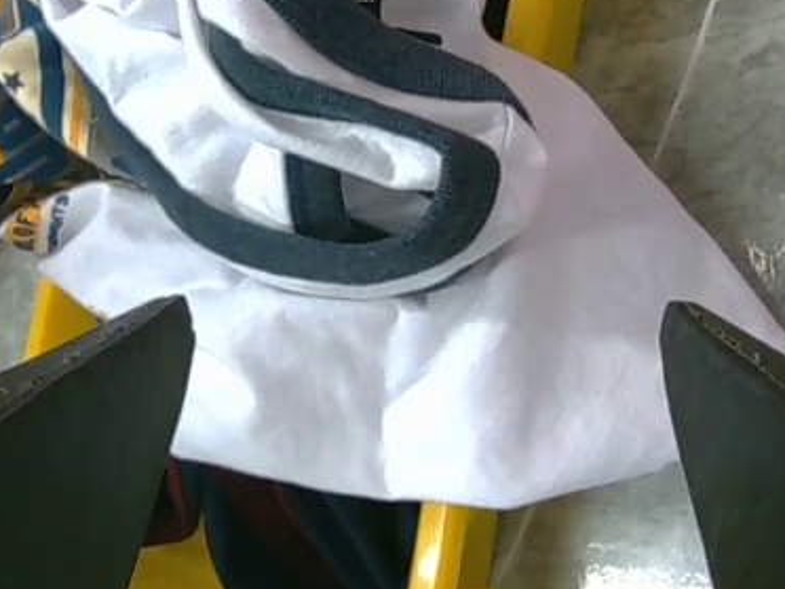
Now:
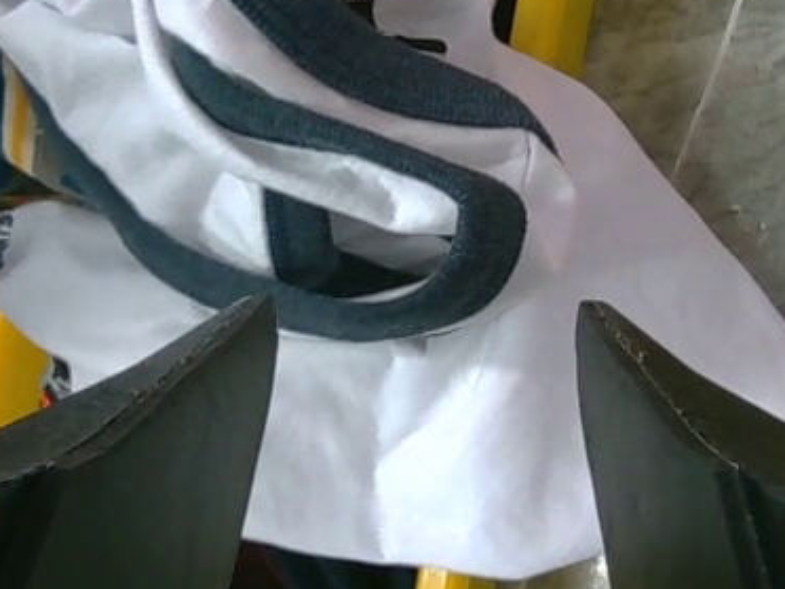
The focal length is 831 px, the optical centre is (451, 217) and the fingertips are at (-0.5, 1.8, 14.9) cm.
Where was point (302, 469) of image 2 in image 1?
[319, 414]
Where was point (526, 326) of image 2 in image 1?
[511, 281]
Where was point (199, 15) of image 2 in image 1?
[233, 6]
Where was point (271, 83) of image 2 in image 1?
[291, 62]
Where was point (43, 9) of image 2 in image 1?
[100, 11]
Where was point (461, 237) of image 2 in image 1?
[444, 182]
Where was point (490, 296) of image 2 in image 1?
[470, 237]
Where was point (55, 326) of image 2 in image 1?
[102, 293]
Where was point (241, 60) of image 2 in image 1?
[267, 43]
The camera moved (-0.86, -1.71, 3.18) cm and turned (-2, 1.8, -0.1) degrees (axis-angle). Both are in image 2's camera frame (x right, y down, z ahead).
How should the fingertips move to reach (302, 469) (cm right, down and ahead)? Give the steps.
Match in image 1: (319, 414)
Lens distortion: small
Corrected for the turn = (319, 414) rotated by (2, -1.8, 0.1) degrees = (293, 384)
Disparity in y = 384 - 469 = -85 px
Pixels from centre = 384 - 217 = 167 px
Depth = (focal length * move down - pixels from centre * move ahead) / disparity = (831 * (-1.71) - 167 * 3.18) / (-85) = (-1421.01 - 531.06) / (-85) = -1952.07 / (-85) = 23.0 cm
Right of the camera = (x - centre x) * depth / focal length = (302 - 451) * 23.0 / 831 = -4.1 cm
Down from the camera = (y - centre y) * depth / focal length = (469 - 217) * 23.0 / 831 = 7.0 cm
Offset = (right, down, depth) - fingertips = (-4.1, 7.0, 23.0) - (-0.5, 1.8, 14.9) = (-3.6, 5.2, 8.1) cm
Between the fingers? no
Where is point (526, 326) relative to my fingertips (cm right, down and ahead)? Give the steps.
Match in image 1: (511, 281)
Lens distortion: small
Corrected for the turn = (511, 281) rotated by (2, -1.8, 0.1) degrees = (485, 252)
Disparity in y = 252 - 326 = -74 px
Pixels from centre = 252 - 217 = 35 px
Depth = (focal length * move down - pixels from centre * move ahead) / disparity = (831 * (-1.71) - 35 * 3.18) / (-74) = (-1421.01 - 111.3) / (-74) = -1532.31 / (-74) = 20.7 cm
Right of the camera = (x - centre x) * depth / focal length = (526 - 451) * 20.7 / 831 = 1.9 cm
Down from the camera = (y - centre y) * depth / focal length = (326 - 217) * 20.7 / 831 = 2.7 cm
Offset = (right, down, depth) - fingertips = (1.9, 2.7, 20.7) - (-0.5, 1.8, 14.9) = (2.4, 0.9, 5.8) cm
Between the fingers? no
